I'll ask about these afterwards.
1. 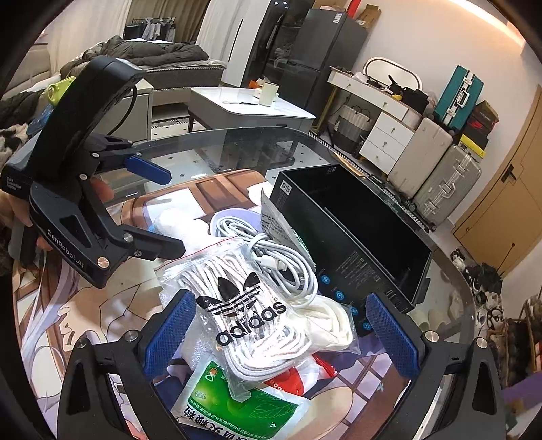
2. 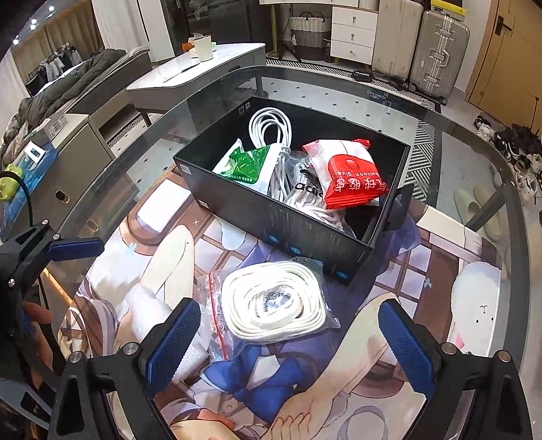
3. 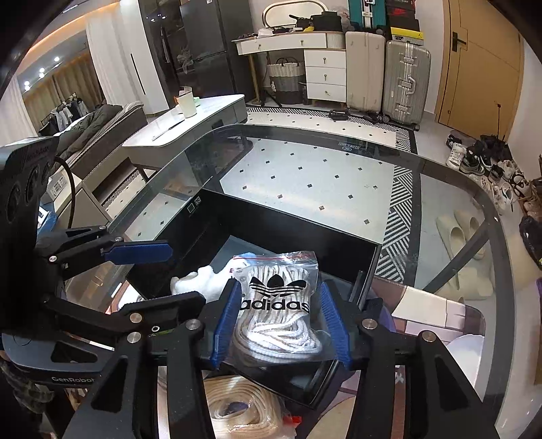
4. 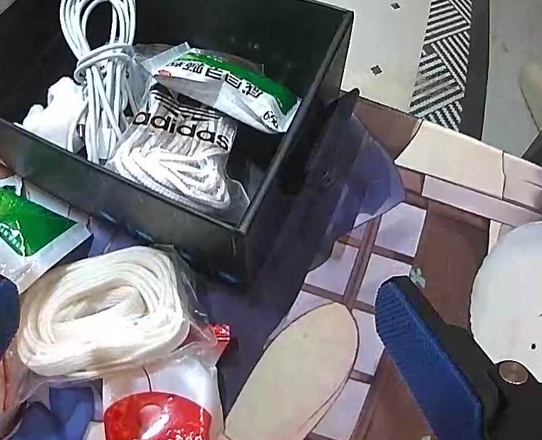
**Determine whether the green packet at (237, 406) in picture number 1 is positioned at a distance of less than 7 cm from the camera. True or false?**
False

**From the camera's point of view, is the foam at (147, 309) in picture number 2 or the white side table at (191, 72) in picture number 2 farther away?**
The white side table

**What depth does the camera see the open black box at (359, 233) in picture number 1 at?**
Approx. 27.4 cm

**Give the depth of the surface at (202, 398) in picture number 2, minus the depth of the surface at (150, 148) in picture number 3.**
-61.6 cm

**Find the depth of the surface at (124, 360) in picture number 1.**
Approx. 4.5 cm

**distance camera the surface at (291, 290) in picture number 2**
Approx. 16.5 cm

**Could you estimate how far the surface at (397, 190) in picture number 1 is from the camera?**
Approx. 159.1 cm

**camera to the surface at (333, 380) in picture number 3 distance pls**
Approx. 14.2 cm

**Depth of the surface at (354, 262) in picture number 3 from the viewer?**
Approx. 16.2 cm

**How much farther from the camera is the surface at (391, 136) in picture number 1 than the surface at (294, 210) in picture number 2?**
130.2 cm

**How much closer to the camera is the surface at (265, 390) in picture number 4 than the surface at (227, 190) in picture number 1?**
8.3 cm

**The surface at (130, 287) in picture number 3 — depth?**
Approx. 21.4 cm

